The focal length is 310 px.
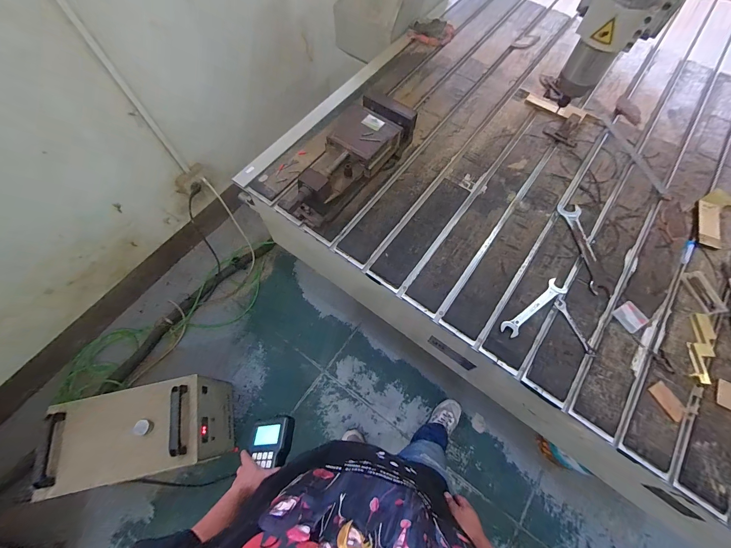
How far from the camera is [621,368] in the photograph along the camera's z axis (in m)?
0.644

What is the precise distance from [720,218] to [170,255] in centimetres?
192.5

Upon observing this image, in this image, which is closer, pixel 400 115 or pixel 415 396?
pixel 400 115

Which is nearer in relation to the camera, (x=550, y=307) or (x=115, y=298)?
(x=550, y=307)

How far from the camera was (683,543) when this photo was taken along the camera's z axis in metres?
1.092

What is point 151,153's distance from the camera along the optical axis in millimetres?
1214

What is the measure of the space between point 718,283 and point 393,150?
81.8 cm

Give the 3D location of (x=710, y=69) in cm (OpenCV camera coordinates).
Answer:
(114.1, -67.6, 103.8)

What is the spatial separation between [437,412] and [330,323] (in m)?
0.584

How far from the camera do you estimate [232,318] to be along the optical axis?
4.789ft

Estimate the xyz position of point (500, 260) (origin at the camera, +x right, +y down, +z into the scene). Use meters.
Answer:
(0.319, -0.033, 0.744)

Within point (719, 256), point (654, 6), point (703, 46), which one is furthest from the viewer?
point (703, 46)

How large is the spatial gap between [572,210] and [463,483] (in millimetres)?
1040

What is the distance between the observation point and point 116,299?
135.3cm

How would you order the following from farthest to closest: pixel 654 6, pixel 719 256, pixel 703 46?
pixel 703 46 > pixel 719 256 > pixel 654 6

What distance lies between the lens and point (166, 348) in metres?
1.368

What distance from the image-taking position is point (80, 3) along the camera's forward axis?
826 mm

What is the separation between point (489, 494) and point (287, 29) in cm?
211.6

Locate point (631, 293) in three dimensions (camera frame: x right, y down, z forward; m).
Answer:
(0.602, 0.044, 0.710)

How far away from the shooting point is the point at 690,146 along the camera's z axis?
0.901 meters

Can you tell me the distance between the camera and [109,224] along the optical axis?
1.182 m

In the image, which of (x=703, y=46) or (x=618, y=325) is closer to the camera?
(x=618, y=325)

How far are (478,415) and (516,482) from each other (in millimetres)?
254
